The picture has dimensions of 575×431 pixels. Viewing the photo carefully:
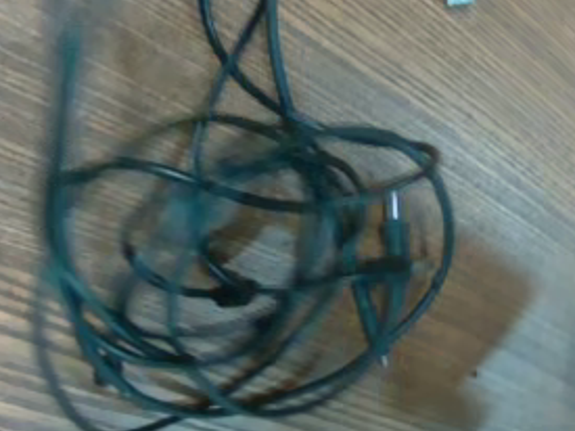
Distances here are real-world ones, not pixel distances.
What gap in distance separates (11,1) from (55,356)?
0.118 m

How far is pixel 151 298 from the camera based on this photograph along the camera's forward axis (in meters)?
0.254

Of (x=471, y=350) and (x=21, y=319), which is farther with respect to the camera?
(x=471, y=350)

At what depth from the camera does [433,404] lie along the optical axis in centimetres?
33.3

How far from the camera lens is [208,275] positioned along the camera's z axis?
0.261 metres

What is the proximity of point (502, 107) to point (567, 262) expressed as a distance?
102 mm

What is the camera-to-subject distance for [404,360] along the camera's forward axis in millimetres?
317

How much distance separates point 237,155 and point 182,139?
2.2 cm

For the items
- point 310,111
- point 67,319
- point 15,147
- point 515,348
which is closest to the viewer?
point 15,147

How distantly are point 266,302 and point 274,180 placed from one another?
50 mm

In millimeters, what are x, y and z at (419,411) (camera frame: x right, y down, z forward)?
(65, 97, 330)

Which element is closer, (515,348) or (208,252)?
(208,252)

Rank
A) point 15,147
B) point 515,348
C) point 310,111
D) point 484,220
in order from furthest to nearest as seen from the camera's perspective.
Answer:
1. point 515,348
2. point 484,220
3. point 310,111
4. point 15,147

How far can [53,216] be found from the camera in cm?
23.2

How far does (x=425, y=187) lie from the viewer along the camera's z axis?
11.69 inches

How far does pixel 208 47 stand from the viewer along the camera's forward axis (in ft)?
0.786

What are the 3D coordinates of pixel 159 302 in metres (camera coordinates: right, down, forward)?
(-0.047, 0.032, 0.256)

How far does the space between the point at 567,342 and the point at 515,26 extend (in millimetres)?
181

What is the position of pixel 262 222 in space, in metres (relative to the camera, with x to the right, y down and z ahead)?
(-0.009, 0.003, 0.266)

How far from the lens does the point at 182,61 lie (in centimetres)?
23.7

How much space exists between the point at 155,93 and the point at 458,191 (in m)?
0.145

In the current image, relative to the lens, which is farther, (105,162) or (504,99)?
(504,99)

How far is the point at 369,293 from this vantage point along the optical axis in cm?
29.8
